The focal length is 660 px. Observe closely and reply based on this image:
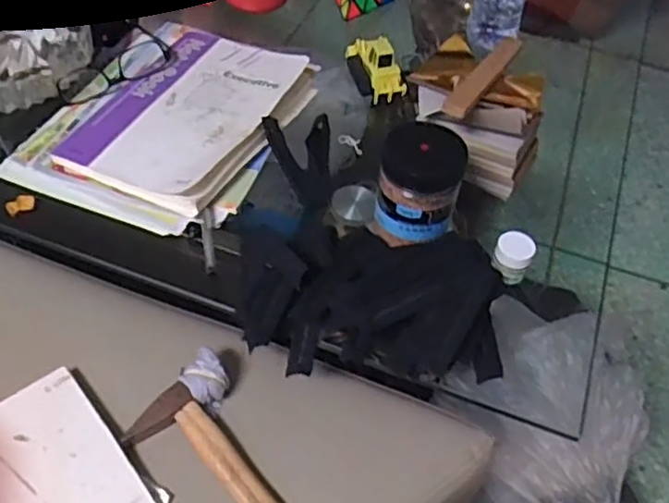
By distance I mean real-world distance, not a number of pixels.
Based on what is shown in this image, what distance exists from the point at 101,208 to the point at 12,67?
251 millimetres

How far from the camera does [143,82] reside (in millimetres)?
750

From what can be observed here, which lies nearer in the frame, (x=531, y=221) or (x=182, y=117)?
(x=182, y=117)

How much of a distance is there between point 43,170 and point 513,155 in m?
0.481

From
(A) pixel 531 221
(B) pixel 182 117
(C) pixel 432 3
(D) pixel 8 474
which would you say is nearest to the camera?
(D) pixel 8 474

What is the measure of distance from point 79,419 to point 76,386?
0.105 feet

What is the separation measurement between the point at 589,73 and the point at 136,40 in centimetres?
130.6

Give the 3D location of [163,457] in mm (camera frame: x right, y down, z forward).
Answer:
(-143, 172, 551)

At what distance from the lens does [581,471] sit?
70.0cm

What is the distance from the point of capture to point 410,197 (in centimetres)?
59.7

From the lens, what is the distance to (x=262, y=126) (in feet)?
2.310

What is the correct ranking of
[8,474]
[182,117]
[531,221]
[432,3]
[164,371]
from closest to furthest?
[8,474] < [164,371] < [182,117] < [432,3] < [531,221]

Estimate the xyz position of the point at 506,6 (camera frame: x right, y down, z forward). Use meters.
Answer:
(0.230, -0.328, 0.881)

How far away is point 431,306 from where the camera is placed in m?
0.575

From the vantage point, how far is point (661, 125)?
1688mm

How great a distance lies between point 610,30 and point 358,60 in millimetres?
1264

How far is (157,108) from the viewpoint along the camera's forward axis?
2.354 ft

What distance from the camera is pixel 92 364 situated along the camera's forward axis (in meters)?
0.635

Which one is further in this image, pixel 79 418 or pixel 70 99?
pixel 70 99

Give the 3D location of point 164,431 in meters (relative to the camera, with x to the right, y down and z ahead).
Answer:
(-0.145, 0.153, 0.562)

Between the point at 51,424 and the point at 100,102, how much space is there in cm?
36.6

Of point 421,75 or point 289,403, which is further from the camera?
point 421,75

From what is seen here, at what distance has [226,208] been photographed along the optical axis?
0.657 m
